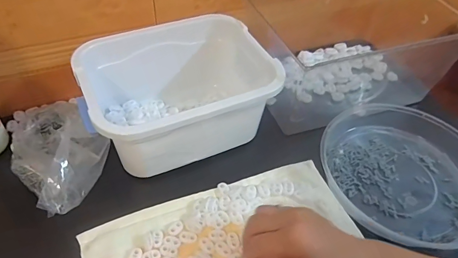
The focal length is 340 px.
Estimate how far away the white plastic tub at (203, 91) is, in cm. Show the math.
Endpoints: (93, 126), (278, 61)
Actual size ≈ 28.4 cm
Apparent size = √((278 − 93)² + (126 − 61)²) = 196 px
Depth = focal length × actual size ÷ apparent size = 340 × 28.4 ÷ 196 = 49.3 cm
